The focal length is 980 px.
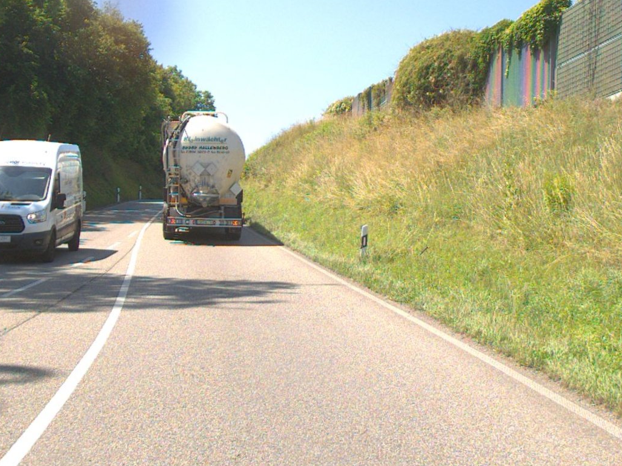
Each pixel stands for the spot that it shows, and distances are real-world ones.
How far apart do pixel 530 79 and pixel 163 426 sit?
95.0 feet

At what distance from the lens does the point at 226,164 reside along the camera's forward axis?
29192 millimetres

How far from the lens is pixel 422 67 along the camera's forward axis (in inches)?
1636

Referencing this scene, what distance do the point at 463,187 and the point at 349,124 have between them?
2746cm

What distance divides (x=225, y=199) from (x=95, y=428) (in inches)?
907

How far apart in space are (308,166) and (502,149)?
20.4 m

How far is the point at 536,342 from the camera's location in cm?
974

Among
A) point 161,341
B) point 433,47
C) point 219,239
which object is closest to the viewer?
point 161,341

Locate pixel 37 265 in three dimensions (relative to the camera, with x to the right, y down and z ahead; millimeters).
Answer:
(-6022, 693, 21503)

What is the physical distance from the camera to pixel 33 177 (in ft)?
77.0

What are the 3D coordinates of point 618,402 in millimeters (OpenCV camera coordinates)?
(2322, 1214, 7440)

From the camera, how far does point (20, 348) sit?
33.7 feet

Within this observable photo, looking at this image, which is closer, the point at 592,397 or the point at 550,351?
the point at 592,397

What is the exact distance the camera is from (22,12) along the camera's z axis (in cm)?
5467

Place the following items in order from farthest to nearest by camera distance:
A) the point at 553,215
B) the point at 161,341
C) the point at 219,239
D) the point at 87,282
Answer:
the point at 219,239
the point at 87,282
the point at 553,215
the point at 161,341

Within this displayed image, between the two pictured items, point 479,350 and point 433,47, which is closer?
point 479,350

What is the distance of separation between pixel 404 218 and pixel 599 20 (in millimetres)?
8353

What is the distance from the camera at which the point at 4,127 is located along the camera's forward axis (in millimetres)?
47977

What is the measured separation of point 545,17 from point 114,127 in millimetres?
47835

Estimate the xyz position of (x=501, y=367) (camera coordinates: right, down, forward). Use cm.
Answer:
(175, 118, 904)

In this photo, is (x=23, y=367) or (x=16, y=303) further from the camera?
(x=16, y=303)

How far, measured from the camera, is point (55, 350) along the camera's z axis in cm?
1024

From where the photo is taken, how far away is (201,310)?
13.5 metres
